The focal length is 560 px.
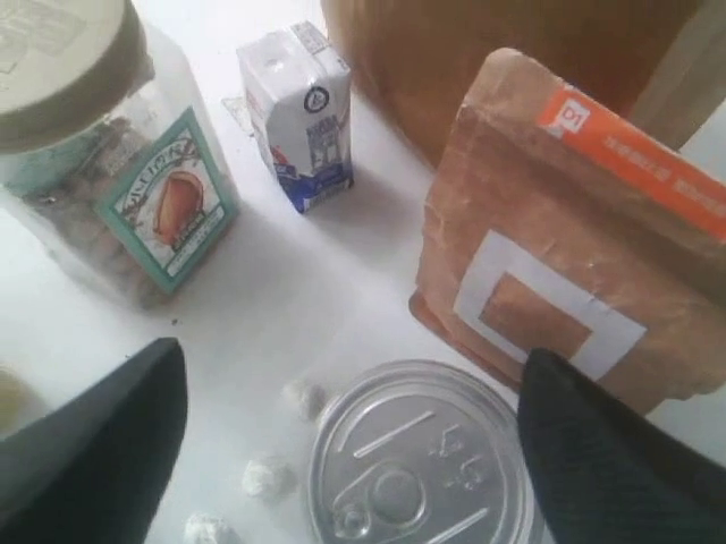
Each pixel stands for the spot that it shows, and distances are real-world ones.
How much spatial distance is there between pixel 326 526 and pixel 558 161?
20.4 centimetres

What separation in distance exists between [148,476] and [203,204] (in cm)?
23.6

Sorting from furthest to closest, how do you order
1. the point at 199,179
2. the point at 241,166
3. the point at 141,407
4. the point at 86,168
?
the point at 241,166 → the point at 199,179 → the point at 86,168 → the point at 141,407

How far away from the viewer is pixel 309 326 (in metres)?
0.33

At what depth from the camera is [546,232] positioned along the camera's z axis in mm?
205

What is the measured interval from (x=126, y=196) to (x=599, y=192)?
0.650ft

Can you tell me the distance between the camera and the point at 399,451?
291mm

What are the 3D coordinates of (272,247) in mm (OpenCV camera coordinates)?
(-56, 0, 355)

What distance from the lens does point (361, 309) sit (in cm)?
33.2

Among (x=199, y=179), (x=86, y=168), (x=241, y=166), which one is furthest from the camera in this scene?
(x=241, y=166)

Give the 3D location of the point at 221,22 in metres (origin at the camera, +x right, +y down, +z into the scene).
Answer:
(-0.115, -0.186, 0.465)

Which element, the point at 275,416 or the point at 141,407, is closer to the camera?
the point at 141,407

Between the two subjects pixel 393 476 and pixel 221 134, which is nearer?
pixel 393 476

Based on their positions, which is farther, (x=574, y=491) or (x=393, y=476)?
(x=393, y=476)

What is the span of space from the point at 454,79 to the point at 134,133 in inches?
6.25

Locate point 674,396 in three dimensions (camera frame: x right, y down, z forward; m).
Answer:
(0.121, 0.058, 0.218)

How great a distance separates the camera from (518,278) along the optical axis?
22.6 centimetres

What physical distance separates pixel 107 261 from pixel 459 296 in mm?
175

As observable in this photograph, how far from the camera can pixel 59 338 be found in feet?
1.09

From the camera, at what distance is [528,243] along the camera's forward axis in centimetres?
21.2

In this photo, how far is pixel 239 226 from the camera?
364 mm

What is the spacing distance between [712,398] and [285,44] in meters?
0.29

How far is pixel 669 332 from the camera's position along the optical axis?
0.20m
